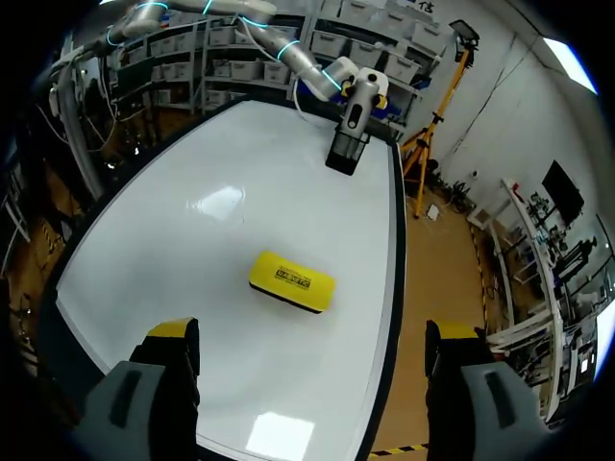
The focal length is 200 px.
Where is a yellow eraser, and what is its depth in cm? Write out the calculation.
Position in the image: (295, 283)
Edges: (253, 266), (331, 298)
Size in pixels = √((331 - 253)² + (298 - 266)²) = 84 px
Real size ≈ 10.9 cm
Depth = focal length × real size / size in pixels = 200 × 10.9 / 84 = 26.0 cm
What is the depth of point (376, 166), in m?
0.52
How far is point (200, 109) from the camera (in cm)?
205.2
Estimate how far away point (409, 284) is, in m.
1.27
